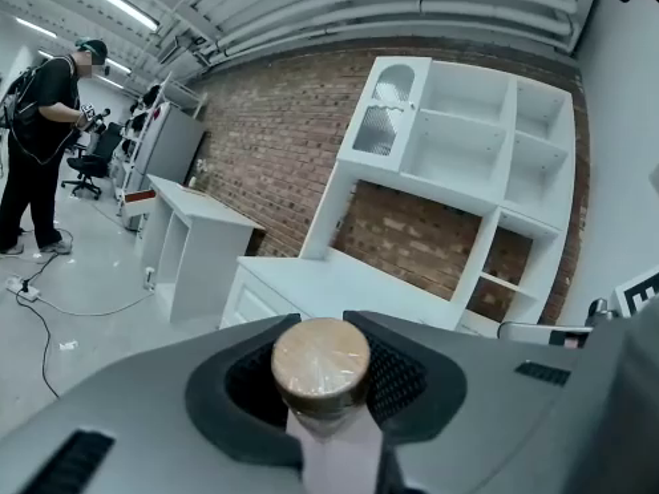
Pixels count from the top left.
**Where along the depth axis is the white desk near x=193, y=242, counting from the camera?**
Around 41.0 inches.

